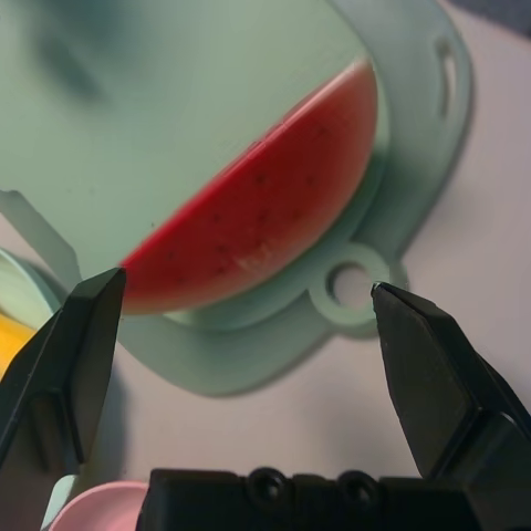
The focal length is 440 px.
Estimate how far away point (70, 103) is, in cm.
26.2
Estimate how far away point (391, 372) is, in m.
0.112
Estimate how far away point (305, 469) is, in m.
0.204
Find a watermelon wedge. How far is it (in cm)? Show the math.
Pixel: (270, 205)
Edges: (146, 313), (376, 112)
Apparent size = √((376 − 146)² + (313 − 112)²) = 305 px
Real size ≈ 11.5 cm
Distance from the camera = focal length × real size / apparent size = 440 × 11.5 / 305 = 16.6 cm
